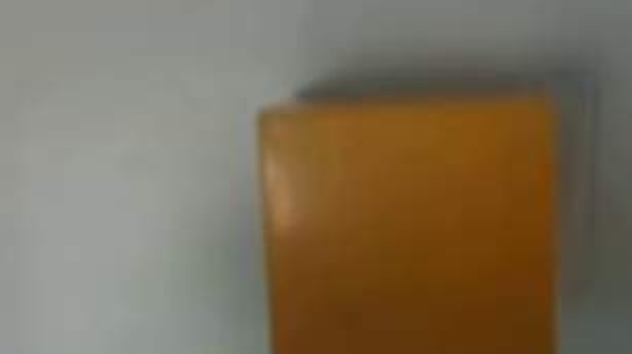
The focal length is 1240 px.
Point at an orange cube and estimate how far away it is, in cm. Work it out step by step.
Location: (411, 243)
Edge pixels: (265, 250), (559, 236)
Size in pixels = sqrt((559 - 265)^2 + (250 - 236)^2) = 294 px
Physical size: about 4.0 cm
Distance from the camera = focal length * physical size / size in pixels = 1240 * 4.0 / 294 = 16.9 cm
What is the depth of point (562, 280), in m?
0.210
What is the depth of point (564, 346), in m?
0.211
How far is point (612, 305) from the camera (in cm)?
20.9
